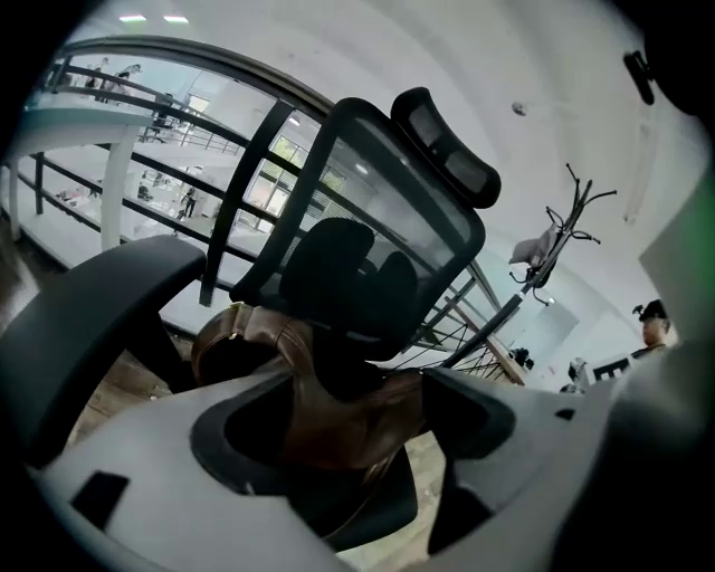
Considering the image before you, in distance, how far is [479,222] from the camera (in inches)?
16.44

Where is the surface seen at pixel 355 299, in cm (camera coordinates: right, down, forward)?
(-0.8, 3.3, 38.5)

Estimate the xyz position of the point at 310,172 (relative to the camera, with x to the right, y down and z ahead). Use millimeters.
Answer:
(-93, -216, 279)

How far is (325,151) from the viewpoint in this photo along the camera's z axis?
27.5 centimetres

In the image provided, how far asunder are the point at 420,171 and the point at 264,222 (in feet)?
1.697

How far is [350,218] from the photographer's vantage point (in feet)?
1.077

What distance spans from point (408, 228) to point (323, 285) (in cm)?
23.3

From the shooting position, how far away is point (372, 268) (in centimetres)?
37.3

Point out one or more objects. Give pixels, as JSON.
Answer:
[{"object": "mesh backrest", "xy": [391, 212]}, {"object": "brown bag", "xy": [240, 336]}, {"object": "armrest", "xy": [102, 301]}]

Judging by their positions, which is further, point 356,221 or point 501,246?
point 501,246

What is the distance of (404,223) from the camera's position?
367 millimetres

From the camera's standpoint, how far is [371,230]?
1.139 feet

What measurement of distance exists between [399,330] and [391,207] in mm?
313

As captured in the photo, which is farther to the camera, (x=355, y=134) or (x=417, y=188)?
(x=417, y=188)

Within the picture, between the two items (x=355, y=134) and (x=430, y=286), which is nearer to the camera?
(x=355, y=134)

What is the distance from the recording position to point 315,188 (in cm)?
29.2

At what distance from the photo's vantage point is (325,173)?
289 mm

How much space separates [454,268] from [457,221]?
13.0cm
